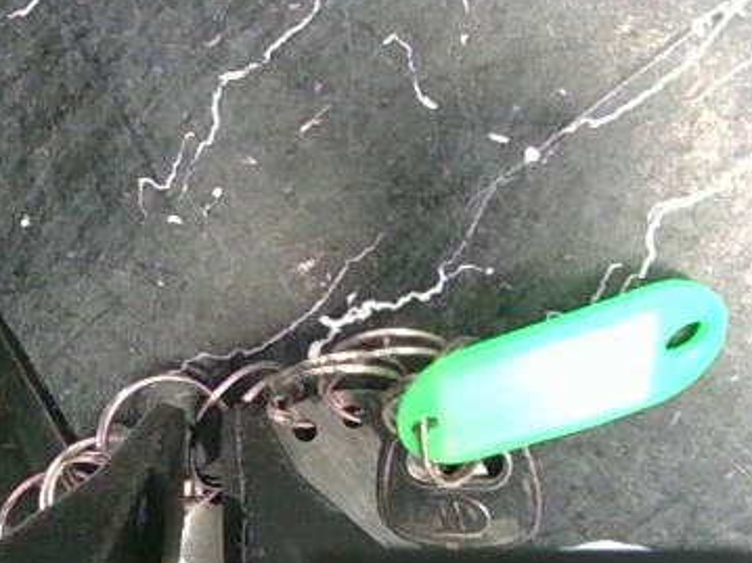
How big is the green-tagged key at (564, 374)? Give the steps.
Real size ≈ 4.8 cm
Edge pixels: (399, 430), (725, 320)
Size in the image = √((725 - 399)² + (430 - 320)²) = 344 px
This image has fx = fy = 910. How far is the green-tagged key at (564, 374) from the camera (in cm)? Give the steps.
Distance = focal length · real size / size in the image = 910 · 4.8 / 344 = 12.7 cm
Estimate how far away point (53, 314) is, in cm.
16.7
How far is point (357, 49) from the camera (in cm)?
14.2
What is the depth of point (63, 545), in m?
0.087
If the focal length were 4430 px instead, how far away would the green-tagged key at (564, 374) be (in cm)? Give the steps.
Distance = focal length · real size / size in the image = 4430 · 4.8 / 344 = 61.8 cm
